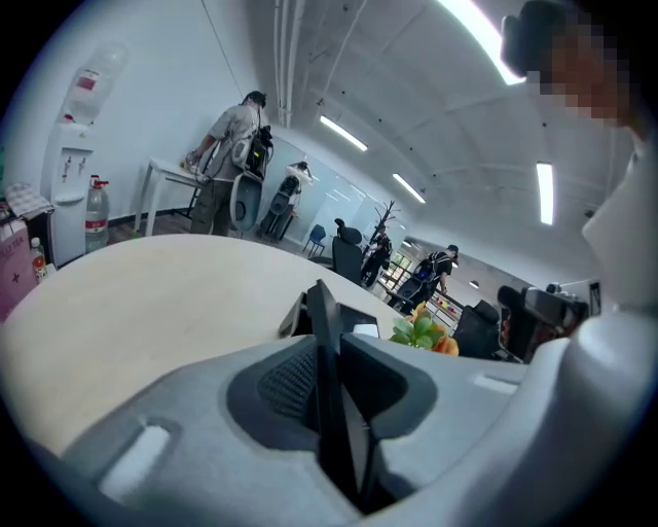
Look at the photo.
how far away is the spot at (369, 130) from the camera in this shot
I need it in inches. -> The depth of the spot at (369, 130) is 118.6 inches.
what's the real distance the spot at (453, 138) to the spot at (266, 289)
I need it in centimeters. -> Straight-line distance, the spot at (453, 138) to the spot at (266, 289): 389.1 centimeters.
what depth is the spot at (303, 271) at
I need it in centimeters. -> The depth of the spot at (303, 271) is 57.7 centimeters.
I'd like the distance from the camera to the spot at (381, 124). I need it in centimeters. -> From where the picture was taken, the spot at (381, 124) is about 290.1 centimeters away.
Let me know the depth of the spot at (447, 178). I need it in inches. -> Relative to the camera, the spot at (447, 178) sits at a depth of 133.2 inches.
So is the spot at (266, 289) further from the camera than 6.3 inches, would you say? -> Yes.
